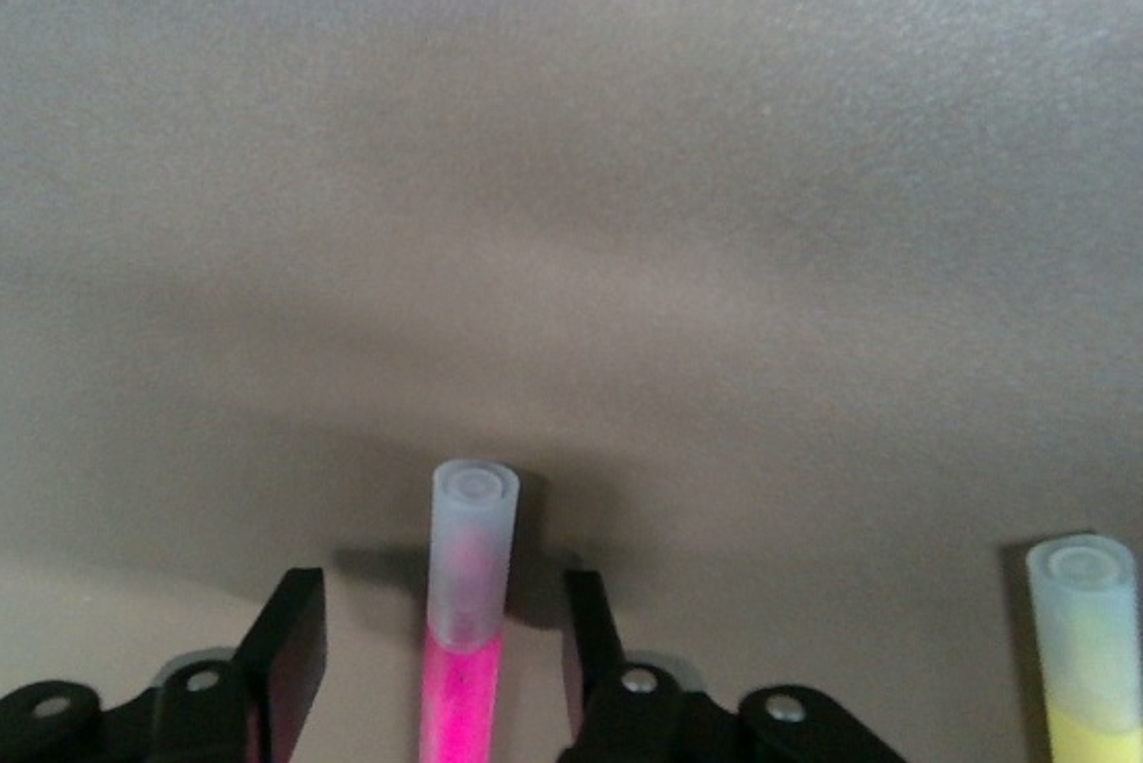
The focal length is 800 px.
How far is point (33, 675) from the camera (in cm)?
18.0
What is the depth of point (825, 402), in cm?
12.5
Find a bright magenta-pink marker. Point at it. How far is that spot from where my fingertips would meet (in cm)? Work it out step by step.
Where the fingertips would meet: pixel (441, 647), depth ≈ 16.4 cm
Bright magenta-pink marker: pixel (473, 513), depth ≈ 13.5 cm
Ahead = object depth - fingertip depth = 13.5 - 16.4 = -2.9 cm
Right of the fingertips ≈ 0.7 cm
Down from the fingertips ≈ -3.4 cm
Straight-line distance = √(ahead² + right² + down²) = √((-2.9)² + 0.7² + (-3.4)²) = 4.5 cm
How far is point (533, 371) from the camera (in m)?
0.129
